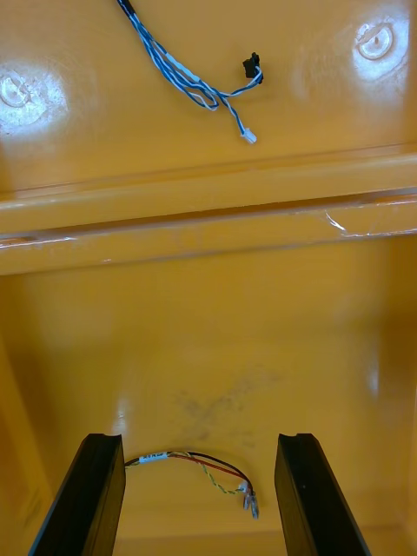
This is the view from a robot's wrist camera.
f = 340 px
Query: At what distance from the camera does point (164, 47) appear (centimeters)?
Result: 19 centimeters
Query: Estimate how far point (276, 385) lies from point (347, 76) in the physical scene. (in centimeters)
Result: 21 centimeters
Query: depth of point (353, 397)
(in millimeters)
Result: 256 millimeters
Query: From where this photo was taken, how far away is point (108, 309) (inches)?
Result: 9 inches
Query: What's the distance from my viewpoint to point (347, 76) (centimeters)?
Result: 19 centimeters
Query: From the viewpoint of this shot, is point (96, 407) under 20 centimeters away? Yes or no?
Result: no
